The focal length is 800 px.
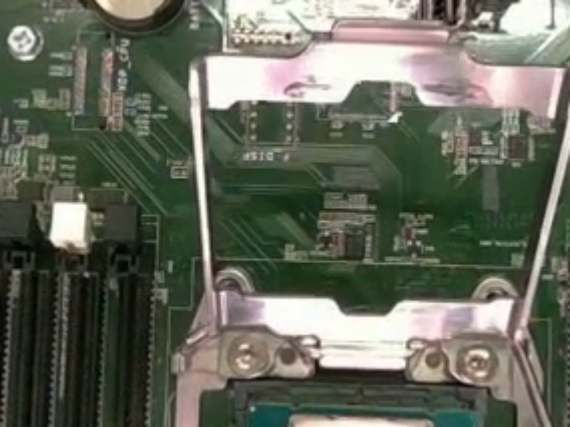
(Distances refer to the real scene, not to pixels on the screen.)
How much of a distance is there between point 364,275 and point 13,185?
7.7 cm

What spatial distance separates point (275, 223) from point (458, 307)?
1.65 inches

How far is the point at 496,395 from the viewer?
16.3cm

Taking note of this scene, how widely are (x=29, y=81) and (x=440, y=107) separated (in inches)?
3.48

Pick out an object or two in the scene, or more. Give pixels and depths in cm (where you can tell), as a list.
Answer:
- socket [265, 351]: 16.2 cm
- metal load plate [376, 73]

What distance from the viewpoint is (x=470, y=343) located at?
163 mm

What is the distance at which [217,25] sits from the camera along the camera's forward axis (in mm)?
172

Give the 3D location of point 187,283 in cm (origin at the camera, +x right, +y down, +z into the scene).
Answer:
(-2.0, 1.5, 16.8)

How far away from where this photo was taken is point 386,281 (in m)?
0.167

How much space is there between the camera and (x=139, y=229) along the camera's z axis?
156 millimetres

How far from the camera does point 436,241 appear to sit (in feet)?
0.550

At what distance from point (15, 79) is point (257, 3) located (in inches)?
2.16

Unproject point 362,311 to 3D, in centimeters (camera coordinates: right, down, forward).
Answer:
(1.6, 2.0, 16.6)

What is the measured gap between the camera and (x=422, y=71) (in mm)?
167

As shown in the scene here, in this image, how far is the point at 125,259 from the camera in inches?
6.23
